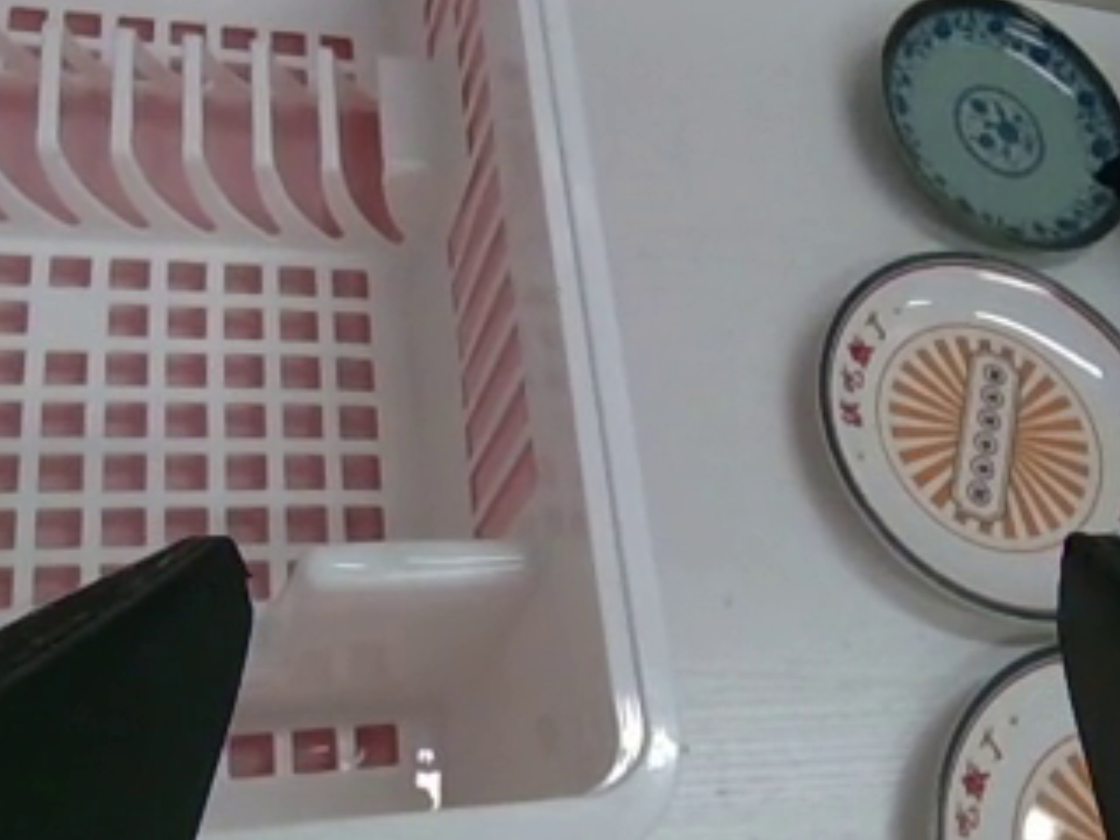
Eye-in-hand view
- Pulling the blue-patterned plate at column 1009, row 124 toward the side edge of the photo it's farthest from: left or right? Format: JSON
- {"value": "left"}
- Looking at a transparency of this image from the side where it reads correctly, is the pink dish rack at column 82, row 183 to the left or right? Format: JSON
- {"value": "left"}
